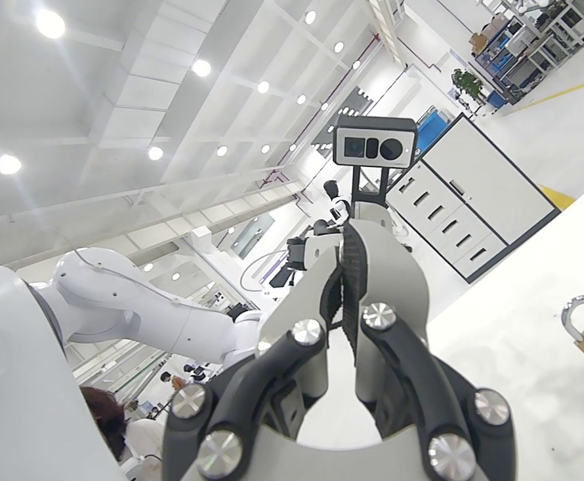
- How far into the scene is pixel (537, 443), counting from the camera?
- Its depth is about 9 inches.
- Along the camera's depth axis, how much farther is pixel (294, 196) than pixel (460, 185)?
- My estimate is 213 inches.
- Find the distance between pixel (455, 239) and the camera.
- Roughly 80 inches.
- Please tell me the depth of pixel (561, 269) as seen from the camera.
- Approximately 14 inches.
- depth from camera for pixel (580, 268)
- It's about 13 inches away.
- Estimate the distance that separates pixel (294, 196) and pixel (405, 457).
- About 289 inches.
